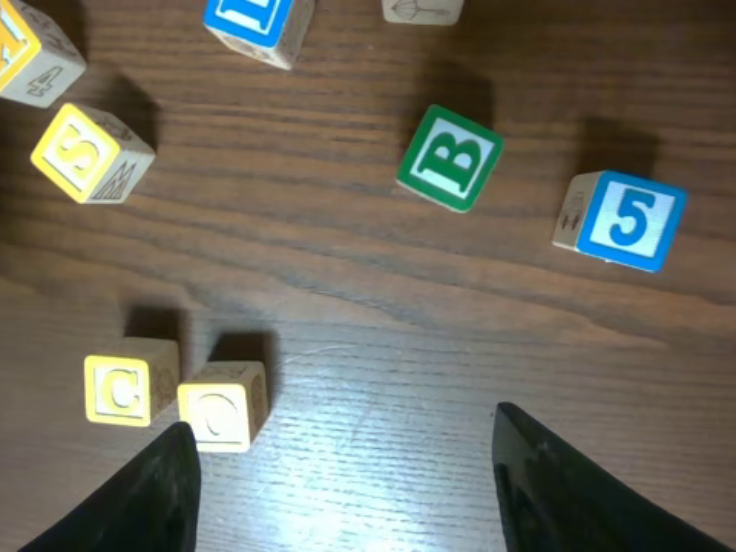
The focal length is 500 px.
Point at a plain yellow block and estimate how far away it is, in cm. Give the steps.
Pixel: (224, 396)
Endpoints: (223, 362), (223, 451)
Apparent size = 451 − 362 = 89 px
True size ≈ 3.8 cm
Distance from the camera = focal length × true size ÷ apparent size = 500 × 3.8 ÷ 89 = 21.3 cm
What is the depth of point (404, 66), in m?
0.206
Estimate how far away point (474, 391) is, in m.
0.220
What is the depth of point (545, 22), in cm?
19.6
